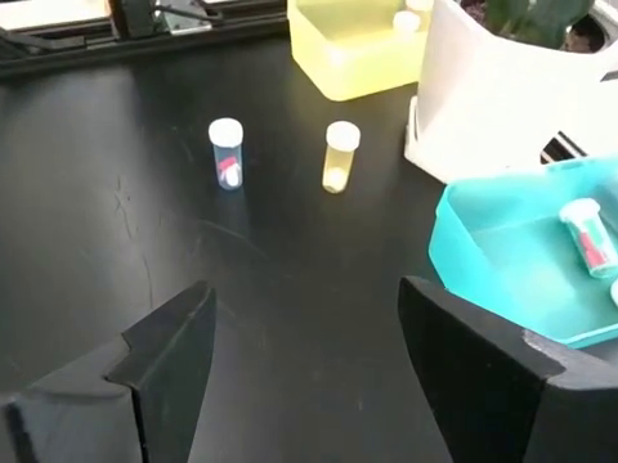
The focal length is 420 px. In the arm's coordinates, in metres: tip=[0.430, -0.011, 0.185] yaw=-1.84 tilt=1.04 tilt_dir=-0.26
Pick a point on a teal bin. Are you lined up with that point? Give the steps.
Teal bin: at (506, 261)
Going straight down, the gripper lands at: (296, 452)
Error right in the picture: about 0.173 m
Error up in the picture: about 0.138 m
Picture right, in the arm's axes = (cos(yaw), sin(yaw)) = (cos(-1.84), sin(-1.84)) = (-0.266, -0.964)
Picture up, in the arm's axes = (-sin(yaw), cos(yaw)) = (0.964, -0.266)
Move = error right * picture right + error up * picture up = 0.173 * (-0.266, -0.964) + 0.138 * (0.964, -0.266) = (0.087, -0.203) m
New position = tip + move = (0.430, -0.011) + (0.087, -0.203) = (0.517, -0.214) m
Length of the move = sqrt(0.087^2 + (-0.203)^2) = 0.221 m
Lined up (within 0.02 m)? 0.221 >= 0.02, so no
